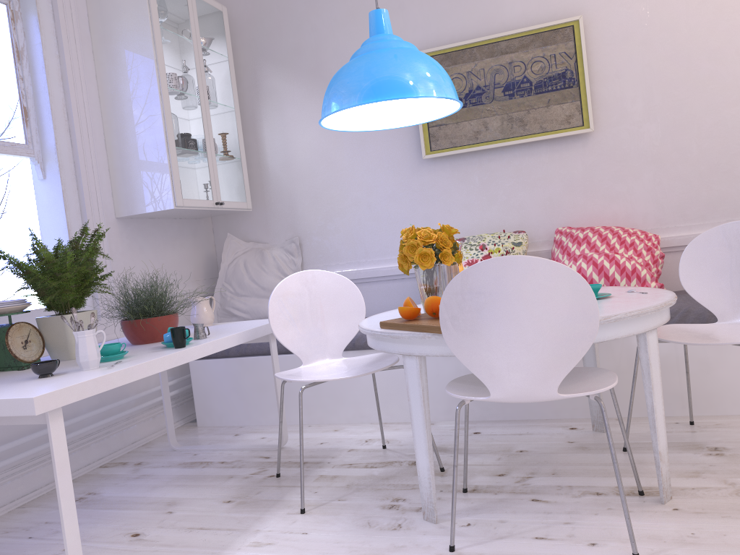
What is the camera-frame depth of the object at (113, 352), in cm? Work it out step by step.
Edge pixels: (101, 355), (127, 352)
Physical size across the line of sight ≈ 9.6 cm
Apparent size = √((127 - 101)² + (355 - 352)²) = 26 px
Focal length ≈ 640 px
Depth = focal length · physical size / apparent size = 640 · 9.6 / 26 = 236.3 cm
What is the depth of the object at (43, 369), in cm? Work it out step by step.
Edge pixels: (30, 367), (59, 362)
Physical size across the line of sight ≈ 9.5 cm
Apparent size = √((59 - 30)² + (367 - 362)²) = 29 px
Depth = focal length · physical size / apparent size = 640 · 9.5 / 29 = 209.7 cm
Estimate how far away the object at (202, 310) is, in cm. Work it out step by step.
Edge pixels: (206, 297), (206, 325)
Physical size across the line of sight ≈ 14.3 cm
Apparent size = 325 - 297 = 28 px
Depth = focal length · physical size / apparent size = 640 · 14.3 / 28 = 326.9 cm
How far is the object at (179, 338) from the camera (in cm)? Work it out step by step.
Edge pixels: (179, 326), (179, 348)
Physical size across the line of sight ≈ 8.2 cm
Apparent size = 348 - 326 = 22 px
Depth = focal length · physical size / apparent size = 640 · 8.2 / 22 = 238.5 cm
